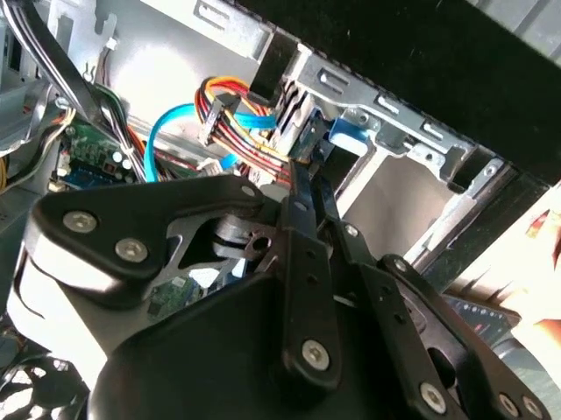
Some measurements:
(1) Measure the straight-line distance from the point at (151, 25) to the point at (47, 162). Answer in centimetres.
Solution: 15.6 centimetres
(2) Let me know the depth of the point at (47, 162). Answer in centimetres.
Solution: 31.1 centimetres
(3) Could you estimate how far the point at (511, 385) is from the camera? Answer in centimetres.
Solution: 8.6 centimetres
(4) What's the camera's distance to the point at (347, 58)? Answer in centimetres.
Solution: 11.6 centimetres
